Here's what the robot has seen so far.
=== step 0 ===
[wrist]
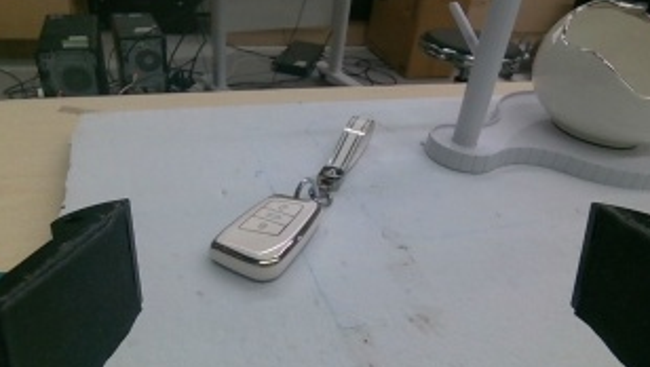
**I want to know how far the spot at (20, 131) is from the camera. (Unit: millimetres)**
Approximately 382 millimeters

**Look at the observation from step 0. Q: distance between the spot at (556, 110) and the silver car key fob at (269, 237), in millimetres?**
Approximately 287 millimeters

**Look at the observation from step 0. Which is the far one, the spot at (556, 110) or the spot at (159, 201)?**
The spot at (556, 110)

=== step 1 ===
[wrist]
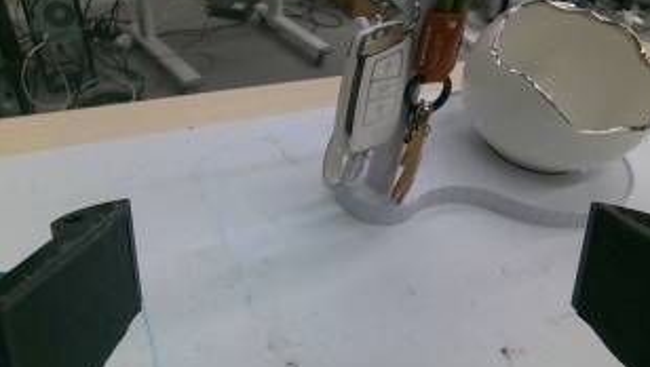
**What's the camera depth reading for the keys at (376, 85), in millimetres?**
Approximately 234 millimeters

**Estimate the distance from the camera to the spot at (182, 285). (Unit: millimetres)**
Approximately 249 millimeters

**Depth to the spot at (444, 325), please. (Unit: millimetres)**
Approximately 251 millimeters

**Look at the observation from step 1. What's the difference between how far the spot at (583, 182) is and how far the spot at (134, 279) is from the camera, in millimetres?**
Approximately 261 millimeters

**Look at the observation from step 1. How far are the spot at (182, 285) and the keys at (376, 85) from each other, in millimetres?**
Approximately 150 millimeters

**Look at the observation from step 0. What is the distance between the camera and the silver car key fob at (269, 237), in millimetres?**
Approximately 252 millimeters

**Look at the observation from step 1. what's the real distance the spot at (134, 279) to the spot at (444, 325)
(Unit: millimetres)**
Approximately 203 millimeters

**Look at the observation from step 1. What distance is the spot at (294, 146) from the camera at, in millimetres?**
Approximately 358 millimeters

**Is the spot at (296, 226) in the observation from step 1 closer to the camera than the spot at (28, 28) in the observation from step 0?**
Yes

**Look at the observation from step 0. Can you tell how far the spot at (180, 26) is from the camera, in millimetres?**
Approximately 2689 millimeters

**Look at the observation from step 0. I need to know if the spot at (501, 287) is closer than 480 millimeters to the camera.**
Yes

